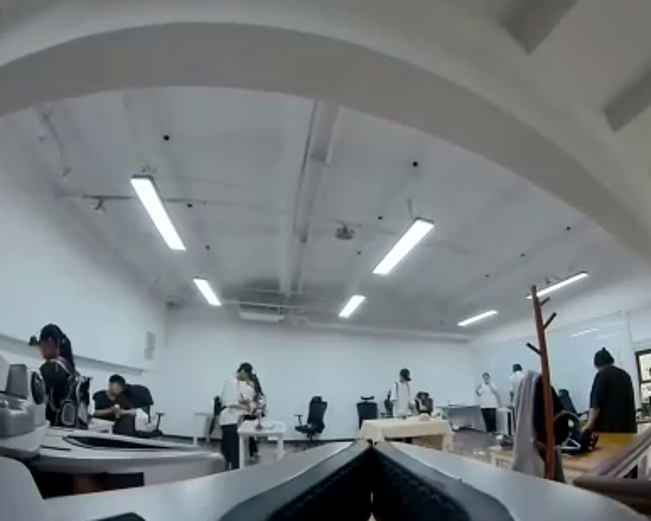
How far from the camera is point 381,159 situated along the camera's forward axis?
2.708 metres

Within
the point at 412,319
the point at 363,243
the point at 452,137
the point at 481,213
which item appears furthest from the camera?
the point at 412,319

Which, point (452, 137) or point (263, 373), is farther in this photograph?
point (263, 373)

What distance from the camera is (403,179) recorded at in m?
2.915

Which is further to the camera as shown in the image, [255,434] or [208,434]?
[208,434]

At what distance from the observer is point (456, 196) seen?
3.026 m

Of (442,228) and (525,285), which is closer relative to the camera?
(442,228)

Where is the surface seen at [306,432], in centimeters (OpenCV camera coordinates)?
(-51.4, 341.9, 443.3)

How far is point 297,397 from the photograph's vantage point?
501.7 cm

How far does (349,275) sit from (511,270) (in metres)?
3.393

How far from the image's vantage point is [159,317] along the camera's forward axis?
16.701ft

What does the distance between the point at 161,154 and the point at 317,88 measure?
2.524m

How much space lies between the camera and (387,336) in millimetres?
5924

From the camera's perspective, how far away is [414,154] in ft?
8.516

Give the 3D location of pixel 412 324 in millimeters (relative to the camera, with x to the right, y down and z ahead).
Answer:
(2116, 1541, 5829)

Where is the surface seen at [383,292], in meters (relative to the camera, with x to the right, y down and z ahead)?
(1.333, 0.722, 5.737)

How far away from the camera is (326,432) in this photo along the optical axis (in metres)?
4.765

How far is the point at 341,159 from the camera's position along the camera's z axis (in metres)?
2.743

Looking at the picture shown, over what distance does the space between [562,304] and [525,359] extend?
4.669 ft

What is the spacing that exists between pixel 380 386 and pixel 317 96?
583.7cm

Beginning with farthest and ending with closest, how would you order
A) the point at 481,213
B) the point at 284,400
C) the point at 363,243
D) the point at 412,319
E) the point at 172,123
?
1. the point at 412,319
2. the point at 284,400
3. the point at 363,243
4. the point at 481,213
5. the point at 172,123

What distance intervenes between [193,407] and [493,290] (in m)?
7.302

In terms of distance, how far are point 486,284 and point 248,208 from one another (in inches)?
198.08
